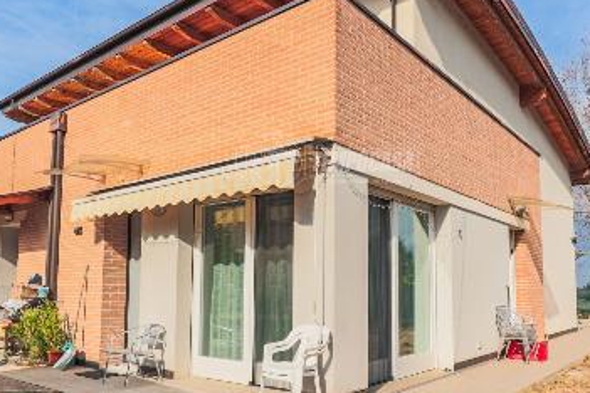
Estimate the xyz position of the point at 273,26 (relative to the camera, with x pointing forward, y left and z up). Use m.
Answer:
(10.29, 0.36, 2.88)

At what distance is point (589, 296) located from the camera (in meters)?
31.9

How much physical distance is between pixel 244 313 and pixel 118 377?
3.15m

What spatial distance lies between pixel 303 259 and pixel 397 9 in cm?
672

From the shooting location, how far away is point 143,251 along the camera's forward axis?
485 inches

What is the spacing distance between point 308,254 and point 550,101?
16.4 meters

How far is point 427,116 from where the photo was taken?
12.2m

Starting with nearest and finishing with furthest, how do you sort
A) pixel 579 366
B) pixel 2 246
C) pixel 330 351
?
pixel 330 351 < pixel 579 366 < pixel 2 246

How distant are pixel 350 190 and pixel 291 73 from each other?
7.09 feet

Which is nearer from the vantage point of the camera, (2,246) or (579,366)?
(579,366)

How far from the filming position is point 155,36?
54.1 feet

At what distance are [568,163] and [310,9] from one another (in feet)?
72.4

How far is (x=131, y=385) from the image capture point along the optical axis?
11054 millimetres

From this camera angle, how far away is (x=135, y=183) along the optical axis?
1160cm

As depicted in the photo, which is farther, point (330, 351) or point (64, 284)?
point (64, 284)

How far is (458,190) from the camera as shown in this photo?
13.5 m

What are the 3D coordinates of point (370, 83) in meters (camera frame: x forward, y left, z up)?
(10.15, -1.27, 1.90)

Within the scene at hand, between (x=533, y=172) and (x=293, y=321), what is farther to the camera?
(x=533, y=172)

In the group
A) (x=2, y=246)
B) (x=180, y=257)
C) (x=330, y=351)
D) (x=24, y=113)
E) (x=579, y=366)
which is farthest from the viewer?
(x=24, y=113)

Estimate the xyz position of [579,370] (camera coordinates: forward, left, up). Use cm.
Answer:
(1347, -625, -381)

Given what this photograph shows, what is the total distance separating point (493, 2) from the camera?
50.3 ft

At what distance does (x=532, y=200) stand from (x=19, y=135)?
14773mm

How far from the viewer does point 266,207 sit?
34.8 ft
